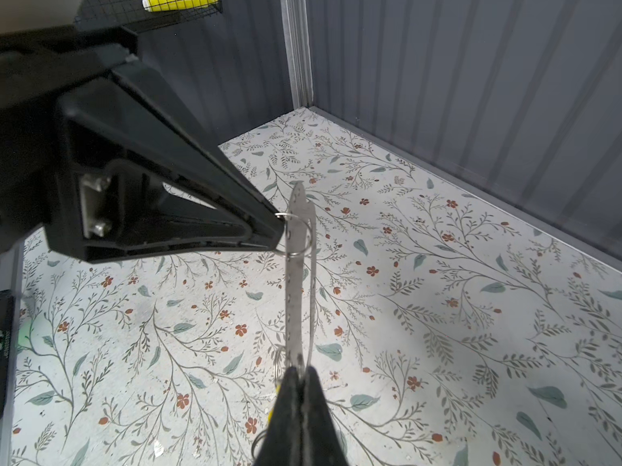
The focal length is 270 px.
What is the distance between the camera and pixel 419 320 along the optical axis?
0.353m

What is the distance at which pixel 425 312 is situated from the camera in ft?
1.177

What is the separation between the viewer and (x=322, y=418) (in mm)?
70

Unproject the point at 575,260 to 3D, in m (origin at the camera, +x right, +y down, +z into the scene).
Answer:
(0.361, 0.035, 0.386)

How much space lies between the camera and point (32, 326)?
39.7 centimetres

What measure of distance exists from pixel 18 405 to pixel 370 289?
466mm

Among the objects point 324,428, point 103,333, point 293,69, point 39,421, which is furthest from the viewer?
point 293,69

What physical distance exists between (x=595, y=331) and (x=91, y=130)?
0.483m

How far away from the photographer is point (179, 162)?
0.292ft

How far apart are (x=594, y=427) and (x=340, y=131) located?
603 mm

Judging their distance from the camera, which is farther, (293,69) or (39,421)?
(293,69)

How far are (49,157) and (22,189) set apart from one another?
0.044 feet

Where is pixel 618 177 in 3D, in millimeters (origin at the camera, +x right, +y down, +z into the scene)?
(394, -67, 362)

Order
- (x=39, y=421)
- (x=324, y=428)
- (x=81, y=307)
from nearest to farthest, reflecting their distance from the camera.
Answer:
(x=324, y=428) → (x=39, y=421) → (x=81, y=307)

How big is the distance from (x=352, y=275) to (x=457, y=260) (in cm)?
15.3

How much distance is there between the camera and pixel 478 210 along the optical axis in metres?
0.461

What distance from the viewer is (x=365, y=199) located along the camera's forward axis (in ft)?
1.658

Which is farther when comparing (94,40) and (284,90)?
(284,90)

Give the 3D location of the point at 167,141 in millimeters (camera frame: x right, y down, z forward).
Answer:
(-49, -29, 90)

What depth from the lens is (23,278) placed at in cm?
46.0

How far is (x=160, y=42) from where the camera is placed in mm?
549

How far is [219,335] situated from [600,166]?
0.547 m

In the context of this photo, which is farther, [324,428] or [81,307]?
[81,307]
